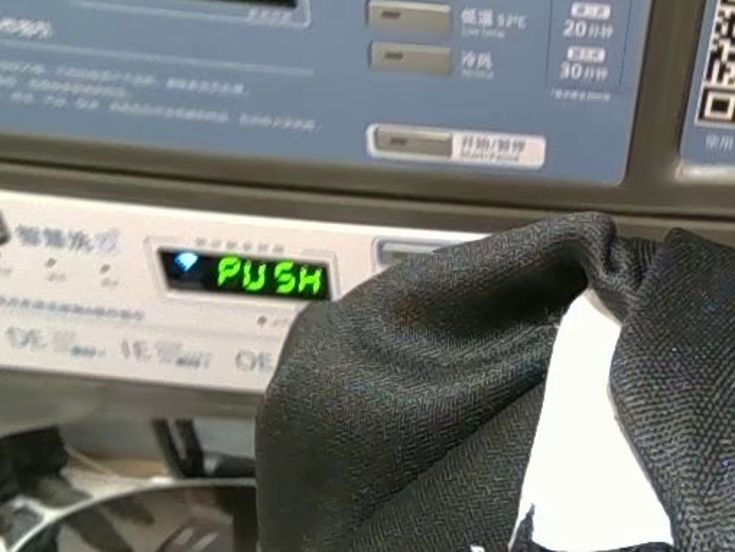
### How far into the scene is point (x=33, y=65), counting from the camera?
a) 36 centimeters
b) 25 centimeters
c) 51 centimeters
a

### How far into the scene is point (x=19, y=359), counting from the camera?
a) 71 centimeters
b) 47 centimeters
b

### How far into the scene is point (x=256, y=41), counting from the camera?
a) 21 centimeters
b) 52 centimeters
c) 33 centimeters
c

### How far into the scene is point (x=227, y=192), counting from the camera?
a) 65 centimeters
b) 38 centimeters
b

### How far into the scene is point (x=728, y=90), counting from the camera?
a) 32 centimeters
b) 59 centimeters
a

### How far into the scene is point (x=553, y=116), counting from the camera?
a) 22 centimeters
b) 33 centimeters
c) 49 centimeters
b

